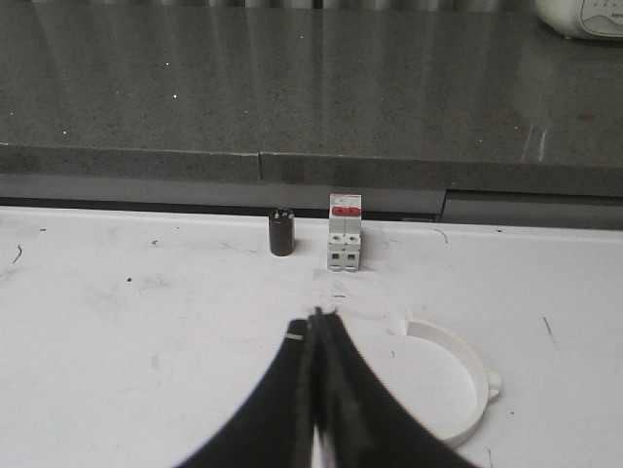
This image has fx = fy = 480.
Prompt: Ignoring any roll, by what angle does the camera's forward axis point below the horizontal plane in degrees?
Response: 40

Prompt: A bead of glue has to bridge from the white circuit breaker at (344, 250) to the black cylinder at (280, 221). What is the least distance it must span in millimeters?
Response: 42

